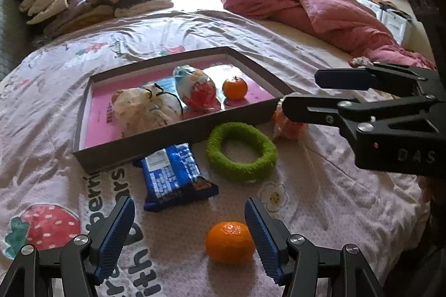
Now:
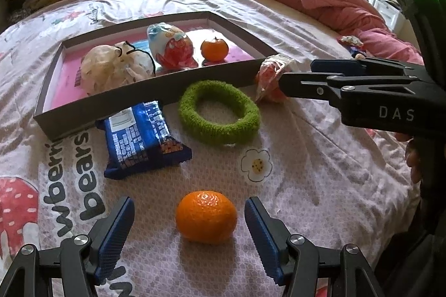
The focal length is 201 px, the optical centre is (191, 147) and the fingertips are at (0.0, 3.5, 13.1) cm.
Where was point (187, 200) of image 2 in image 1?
[215, 230]
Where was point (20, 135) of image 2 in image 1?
[55, 165]
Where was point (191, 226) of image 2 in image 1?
[218, 250]
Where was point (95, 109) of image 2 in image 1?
[131, 148]
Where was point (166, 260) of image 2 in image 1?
[196, 279]
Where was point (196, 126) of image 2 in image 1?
[222, 166]
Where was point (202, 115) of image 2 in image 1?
[226, 155]
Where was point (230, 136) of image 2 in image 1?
[251, 174]
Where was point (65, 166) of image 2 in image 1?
[105, 198]
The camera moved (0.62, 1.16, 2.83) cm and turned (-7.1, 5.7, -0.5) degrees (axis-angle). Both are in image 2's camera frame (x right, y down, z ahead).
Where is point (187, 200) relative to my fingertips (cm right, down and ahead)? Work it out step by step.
Same point in image 1: (215, 230)
Lens distortion: small
Without the rotation = (215, 230) rotated by (7.1, -5.7, 0.5) degrees = (194, 202)
Shift in x = 194 - 187 = 7 px, too small to triangulate
Depth by eye ≈ 12.8 cm
Right of the camera = (x - centre x) · depth / focal length = (187 - 191) · 12.8 / 201 = -0.3 cm
Down from the camera = (y - centre y) · depth / focal length = (200 - 147) · 12.8 / 201 = 3.4 cm
Offset = (right, down, depth) - fingertips = (-0.3, 3.4, 12.8) - (0.0, 3.5, 13.1) = (-0.3, -0.1, -0.3) cm
Would the fingertips close on that exact spot? yes
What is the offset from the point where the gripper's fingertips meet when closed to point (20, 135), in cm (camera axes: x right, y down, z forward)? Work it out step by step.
Same point in image 1: (55, 165)
Lens distortion: too large to triangulate
Depth by eye ≈ 18.4 cm
Right of the camera ≈ -21.5 cm
Down from the camera ≈ -1.5 cm
Offset = (right, down, depth) - fingertips = (-21.5, -1.5, 18.4) - (0.0, 3.5, 13.1) = (-21.5, -5.0, 5.3) cm
Would the fingertips close on that exact spot? no
